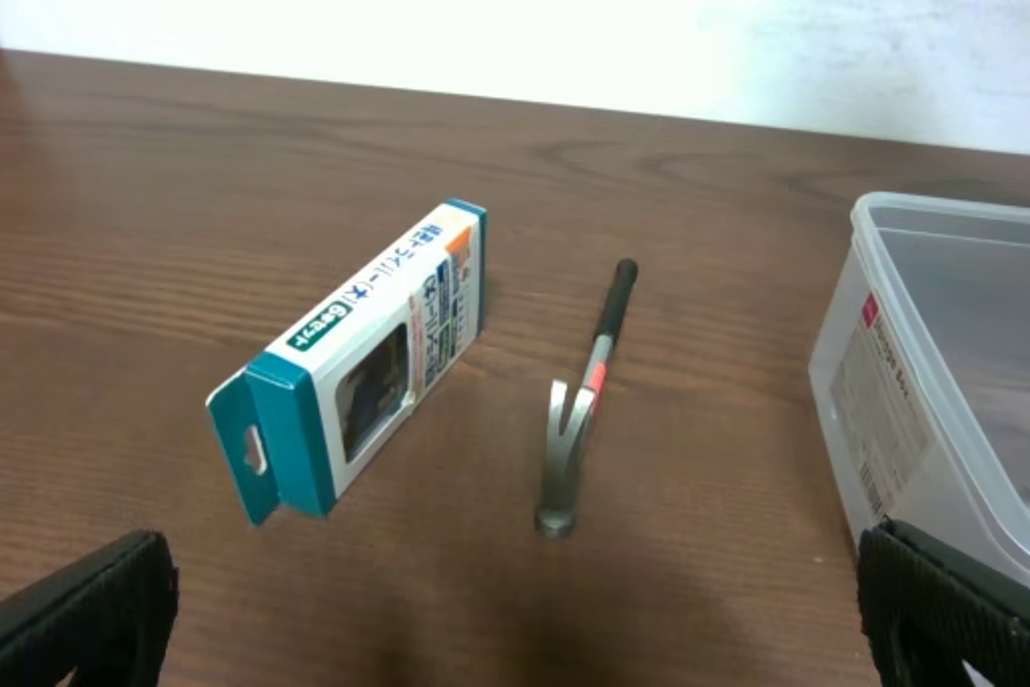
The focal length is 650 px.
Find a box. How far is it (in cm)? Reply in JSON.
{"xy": [308, 410], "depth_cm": 22.4}
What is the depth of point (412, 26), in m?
0.56
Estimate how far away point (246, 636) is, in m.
0.23
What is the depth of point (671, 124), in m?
0.58
